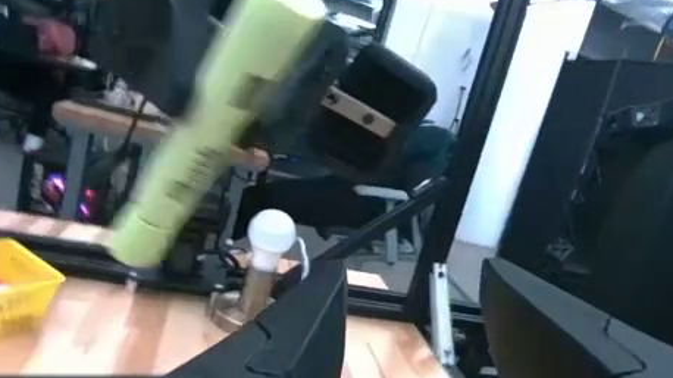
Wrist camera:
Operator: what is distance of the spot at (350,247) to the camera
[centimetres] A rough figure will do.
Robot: 70 centimetres
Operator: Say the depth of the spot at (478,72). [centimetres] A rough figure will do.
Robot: 69 centimetres
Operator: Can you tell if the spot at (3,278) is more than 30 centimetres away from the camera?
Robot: Yes
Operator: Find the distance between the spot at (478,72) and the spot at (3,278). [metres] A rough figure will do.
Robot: 0.65 metres
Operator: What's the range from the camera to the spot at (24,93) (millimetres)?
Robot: 3802 millimetres
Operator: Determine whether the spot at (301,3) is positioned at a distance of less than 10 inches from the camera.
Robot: Yes
